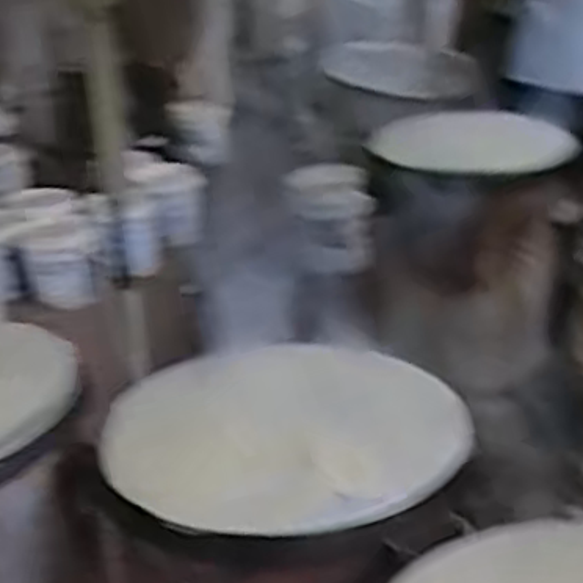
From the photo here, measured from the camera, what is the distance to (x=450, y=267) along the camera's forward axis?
1.890 m

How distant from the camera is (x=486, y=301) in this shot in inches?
74.55

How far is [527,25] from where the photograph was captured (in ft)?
7.942

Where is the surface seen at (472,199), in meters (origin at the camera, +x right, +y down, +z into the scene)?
(0.342, -0.168, 1.845)

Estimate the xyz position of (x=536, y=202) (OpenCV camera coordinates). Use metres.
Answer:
(0.453, -0.158, 1.804)

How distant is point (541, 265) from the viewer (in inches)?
72.78

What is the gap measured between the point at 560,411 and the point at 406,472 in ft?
3.905

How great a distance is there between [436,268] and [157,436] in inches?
40.11

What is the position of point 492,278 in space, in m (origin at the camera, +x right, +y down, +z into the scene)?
(0.392, -0.022, 1.877)

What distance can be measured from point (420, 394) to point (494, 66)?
1.811m

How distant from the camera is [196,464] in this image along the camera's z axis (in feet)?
3.080

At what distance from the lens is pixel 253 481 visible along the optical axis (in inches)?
34.68

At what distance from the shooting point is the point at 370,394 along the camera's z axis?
0.984 m

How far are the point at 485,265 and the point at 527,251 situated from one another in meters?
0.082

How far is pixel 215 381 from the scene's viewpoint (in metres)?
1.055

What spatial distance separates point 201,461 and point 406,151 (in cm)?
105.7

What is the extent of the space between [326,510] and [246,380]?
259 millimetres

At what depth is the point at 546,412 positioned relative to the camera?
1.969 m
